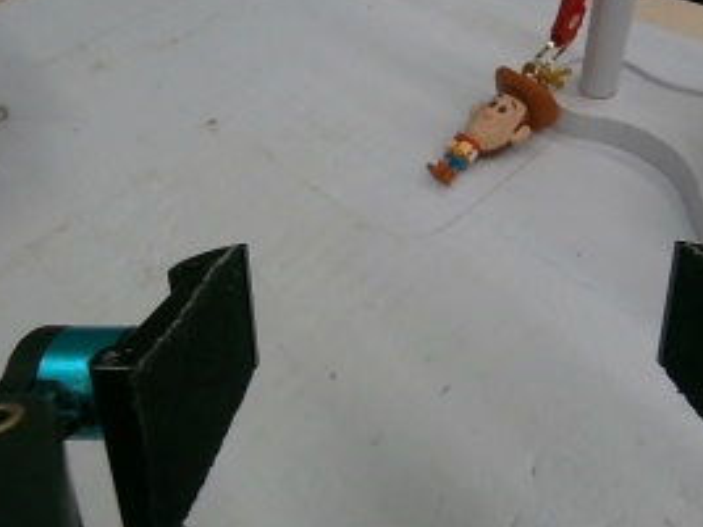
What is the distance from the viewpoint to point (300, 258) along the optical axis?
0.26 meters

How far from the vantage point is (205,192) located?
0.30 m

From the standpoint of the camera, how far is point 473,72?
337 mm

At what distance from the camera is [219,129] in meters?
0.34

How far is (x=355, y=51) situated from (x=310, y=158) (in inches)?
4.25

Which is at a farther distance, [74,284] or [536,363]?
[74,284]

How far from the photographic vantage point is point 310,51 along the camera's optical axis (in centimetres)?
38.1

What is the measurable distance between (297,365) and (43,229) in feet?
0.55

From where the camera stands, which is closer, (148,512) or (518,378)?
(148,512)

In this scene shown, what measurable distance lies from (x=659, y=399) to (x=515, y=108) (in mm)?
155

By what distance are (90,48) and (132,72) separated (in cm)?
5.9

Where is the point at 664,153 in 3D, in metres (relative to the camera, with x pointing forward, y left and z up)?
(0.262, -0.151, 0.053)

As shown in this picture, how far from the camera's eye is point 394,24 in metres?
0.39

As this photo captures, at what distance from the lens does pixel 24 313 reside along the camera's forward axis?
0.27m

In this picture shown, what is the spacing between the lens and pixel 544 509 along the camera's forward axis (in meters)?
0.17

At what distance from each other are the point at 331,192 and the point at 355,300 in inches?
2.74

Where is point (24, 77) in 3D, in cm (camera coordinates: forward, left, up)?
(41.6, 22.8, 13.1)

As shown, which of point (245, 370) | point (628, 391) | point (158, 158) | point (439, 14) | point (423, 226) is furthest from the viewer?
point (439, 14)

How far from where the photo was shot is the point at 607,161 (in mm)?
276

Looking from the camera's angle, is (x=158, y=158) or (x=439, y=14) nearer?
(x=158, y=158)

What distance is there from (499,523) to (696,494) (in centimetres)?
6.2

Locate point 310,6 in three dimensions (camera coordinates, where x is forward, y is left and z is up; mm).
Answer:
(424, 29, 191)

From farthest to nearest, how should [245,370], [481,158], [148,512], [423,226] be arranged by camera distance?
[481,158], [423,226], [245,370], [148,512]
